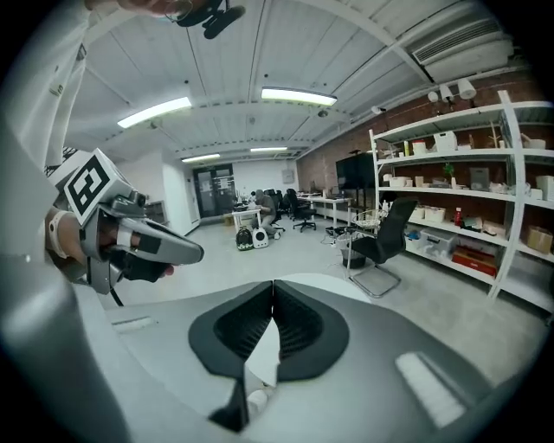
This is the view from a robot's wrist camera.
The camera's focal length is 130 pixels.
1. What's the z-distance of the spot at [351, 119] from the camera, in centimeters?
The spot at [351, 119] sits about 235 centimeters away.
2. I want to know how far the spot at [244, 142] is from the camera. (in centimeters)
Somewhere near 359 centimeters.
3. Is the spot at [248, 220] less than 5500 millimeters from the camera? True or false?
True.
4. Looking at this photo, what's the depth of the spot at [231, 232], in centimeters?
Looks like 364 centimeters.
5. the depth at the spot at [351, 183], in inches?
I'd say 97 inches.
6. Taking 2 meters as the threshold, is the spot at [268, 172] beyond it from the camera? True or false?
True.
